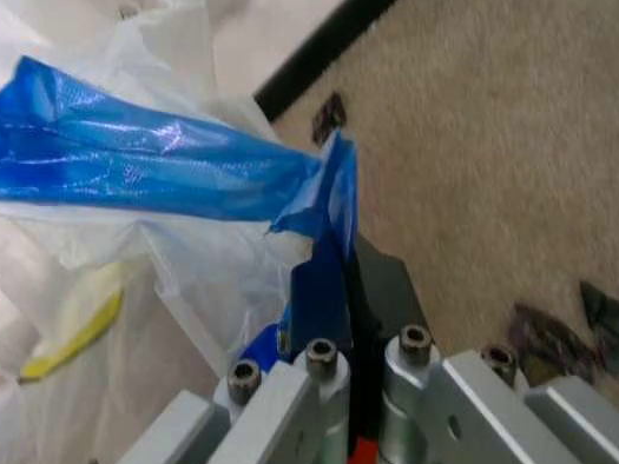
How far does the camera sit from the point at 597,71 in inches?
14.71

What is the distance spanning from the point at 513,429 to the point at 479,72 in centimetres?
43.6

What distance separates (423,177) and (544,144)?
118 mm

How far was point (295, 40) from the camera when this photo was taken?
0.520m

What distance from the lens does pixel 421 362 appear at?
8.6 centimetres

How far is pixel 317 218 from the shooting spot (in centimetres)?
13.0

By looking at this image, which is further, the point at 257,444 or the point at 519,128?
the point at 519,128

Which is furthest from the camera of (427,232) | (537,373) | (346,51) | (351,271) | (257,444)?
(346,51)

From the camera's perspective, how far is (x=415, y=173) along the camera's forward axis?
0.447 m

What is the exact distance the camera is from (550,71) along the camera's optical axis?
1.303 feet

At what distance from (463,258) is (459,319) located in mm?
48

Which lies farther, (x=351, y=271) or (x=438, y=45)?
(x=438, y=45)

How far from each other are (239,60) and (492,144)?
0.322 meters

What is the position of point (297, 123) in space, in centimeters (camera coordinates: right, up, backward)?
(-1.8, 12.2, -57.7)

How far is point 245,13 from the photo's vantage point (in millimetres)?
474

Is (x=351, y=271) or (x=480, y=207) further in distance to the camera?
(x=480, y=207)

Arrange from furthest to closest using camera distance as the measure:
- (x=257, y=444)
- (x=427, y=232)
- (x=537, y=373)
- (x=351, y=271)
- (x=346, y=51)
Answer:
(x=346, y=51) → (x=427, y=232) → (x=537, y=373) → (x=351, y=271) → (x=257, y=444)

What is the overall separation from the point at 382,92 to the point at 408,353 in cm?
45.2

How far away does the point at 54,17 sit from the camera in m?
0.368

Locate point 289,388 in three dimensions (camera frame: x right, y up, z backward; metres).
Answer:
(-0.004, -0.023, -0.075)

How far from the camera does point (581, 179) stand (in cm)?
35.4

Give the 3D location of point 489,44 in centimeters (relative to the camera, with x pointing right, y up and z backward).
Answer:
(20.4, 16.0, -44.0)

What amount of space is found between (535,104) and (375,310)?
38.2 centimetres
